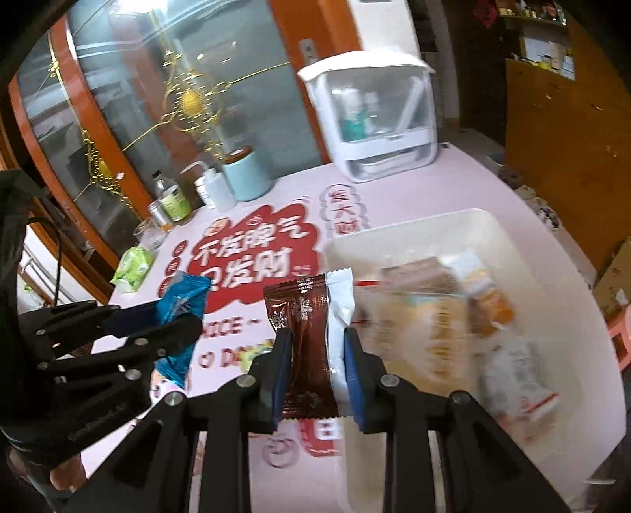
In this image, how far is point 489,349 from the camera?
207 millimetres

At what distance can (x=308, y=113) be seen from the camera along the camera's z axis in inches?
22.40

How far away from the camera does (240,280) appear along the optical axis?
0.439m

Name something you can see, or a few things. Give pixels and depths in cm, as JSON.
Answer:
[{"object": "bin", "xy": [410, 225], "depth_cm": 29.7}, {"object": "brown packet", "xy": [303, 343], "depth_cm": 12.5}]

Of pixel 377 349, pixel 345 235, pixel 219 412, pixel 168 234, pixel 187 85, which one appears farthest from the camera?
pixel 168 234

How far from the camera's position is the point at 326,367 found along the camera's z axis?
11.4 cm

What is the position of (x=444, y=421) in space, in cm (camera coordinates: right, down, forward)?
(4.3, 5.0, 6.1)

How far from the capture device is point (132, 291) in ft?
1.736

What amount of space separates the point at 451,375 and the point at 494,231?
20.5cm

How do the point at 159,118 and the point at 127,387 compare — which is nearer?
the point at 127,387

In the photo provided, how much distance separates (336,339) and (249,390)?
5.9 cm

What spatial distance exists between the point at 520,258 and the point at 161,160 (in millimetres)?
907

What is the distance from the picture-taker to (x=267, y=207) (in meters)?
0.583

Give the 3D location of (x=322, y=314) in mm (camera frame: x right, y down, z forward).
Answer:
(4, 24, 134)

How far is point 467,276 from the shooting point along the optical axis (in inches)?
11.36

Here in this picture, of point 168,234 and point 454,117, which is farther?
point 454,117

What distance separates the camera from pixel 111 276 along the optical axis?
3.272ft

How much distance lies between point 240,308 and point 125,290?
44.5cm
